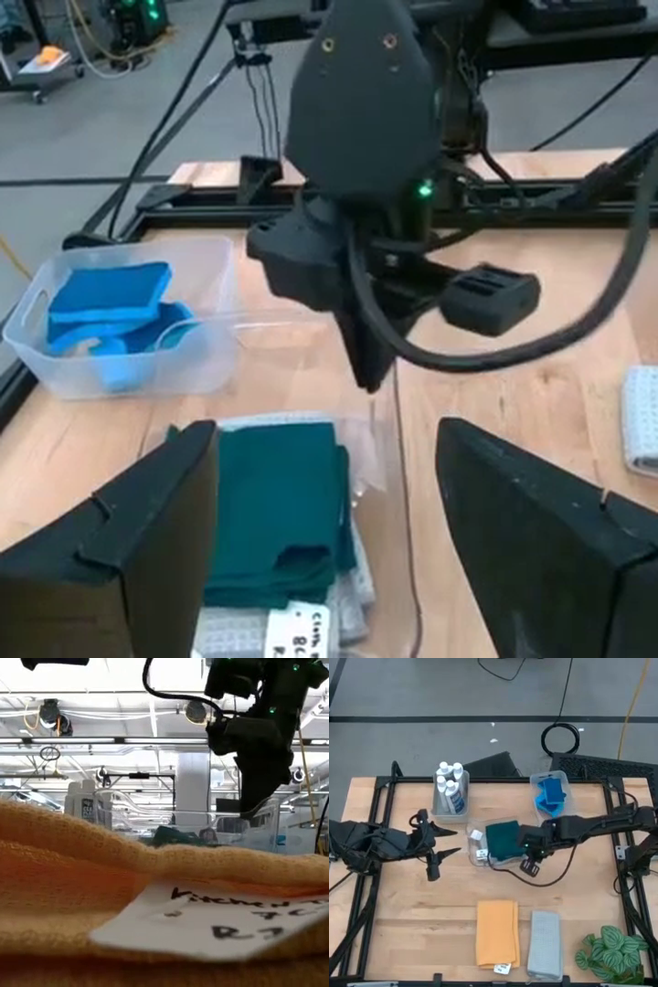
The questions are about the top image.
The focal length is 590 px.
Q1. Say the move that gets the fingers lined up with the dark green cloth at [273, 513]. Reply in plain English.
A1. Go 0.8 centimetres to the left and 17.0 centimetres down.

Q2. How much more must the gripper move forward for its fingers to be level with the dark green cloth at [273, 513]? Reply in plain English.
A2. Around 20.6 centimetres to go.

